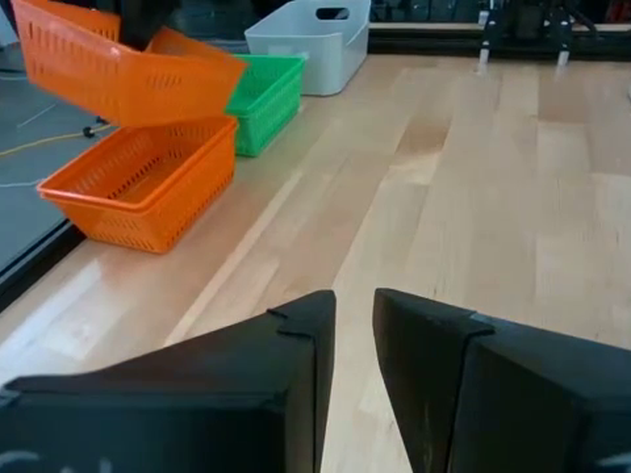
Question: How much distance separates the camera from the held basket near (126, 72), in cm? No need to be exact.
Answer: Relative to the camera, the held basket near (126, 72) sits at a depth of 30 centimeters.

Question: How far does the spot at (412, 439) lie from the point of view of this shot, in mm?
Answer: The distance from the camera to the spot at (412, 439) is 77 millimeters.

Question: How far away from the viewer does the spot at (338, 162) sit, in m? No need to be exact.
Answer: The distance between the lens and the spot at (338, 162) is 0.48 meters.

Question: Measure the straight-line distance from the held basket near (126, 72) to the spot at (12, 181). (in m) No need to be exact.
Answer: As the crow flies, the held basket near (126, 72) to the spot at (12, 181) is 2.39 meters.

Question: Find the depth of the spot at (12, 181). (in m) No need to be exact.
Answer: The spot at (12, 181) is at a depth of 2.20 meters.

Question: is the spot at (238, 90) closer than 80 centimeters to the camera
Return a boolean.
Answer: true

